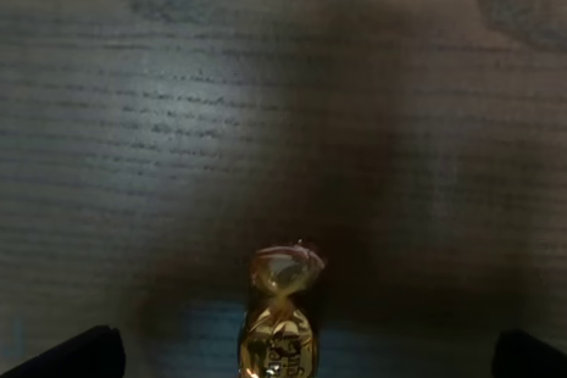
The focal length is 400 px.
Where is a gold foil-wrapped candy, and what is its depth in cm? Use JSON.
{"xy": [278, 338], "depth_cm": 9.9}
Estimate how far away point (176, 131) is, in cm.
10.0
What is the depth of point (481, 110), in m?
0.10
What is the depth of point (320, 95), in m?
0.10
